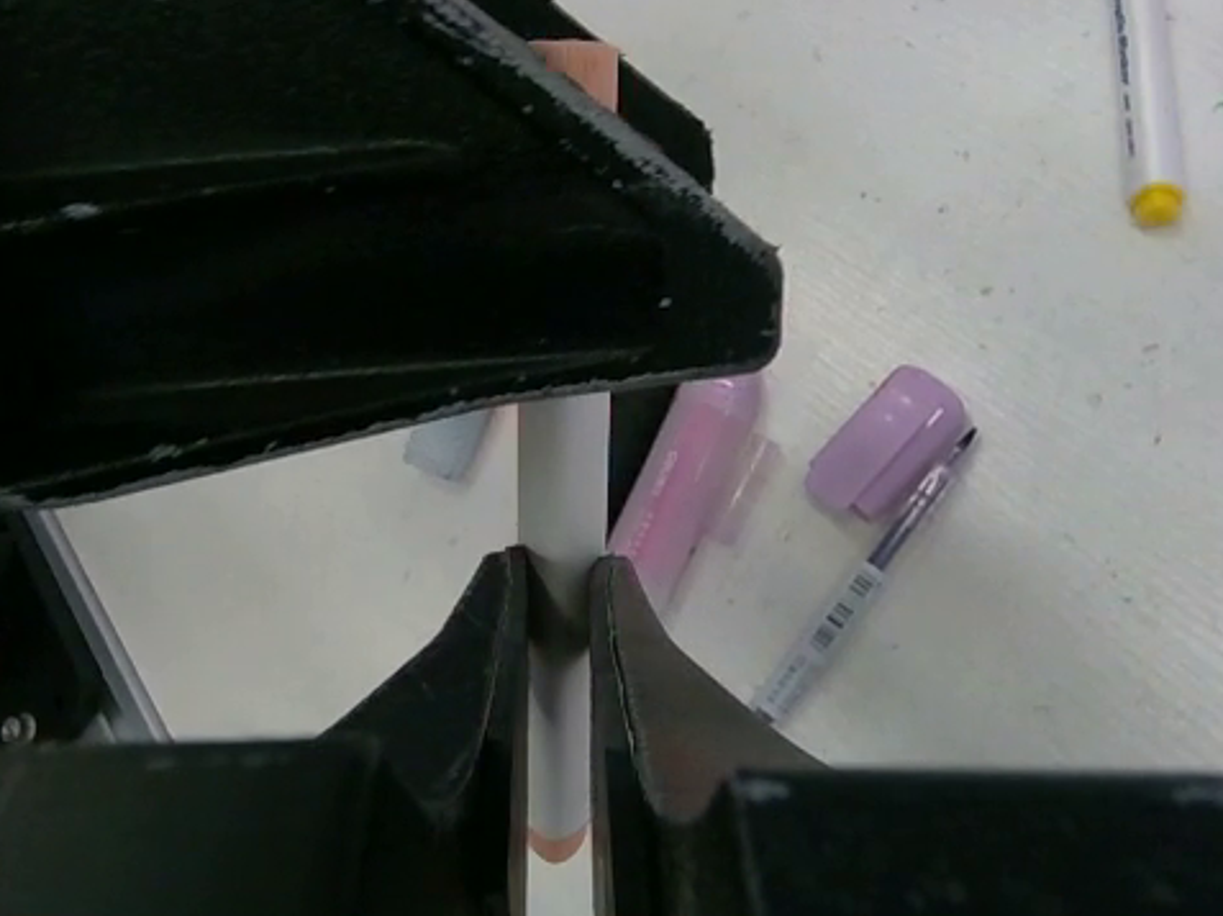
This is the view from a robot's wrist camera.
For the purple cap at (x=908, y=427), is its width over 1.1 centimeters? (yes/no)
yes
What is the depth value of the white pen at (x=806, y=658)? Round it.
approx. 27 centimeters
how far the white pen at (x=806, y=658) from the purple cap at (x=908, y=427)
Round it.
approx. 7 centimeters
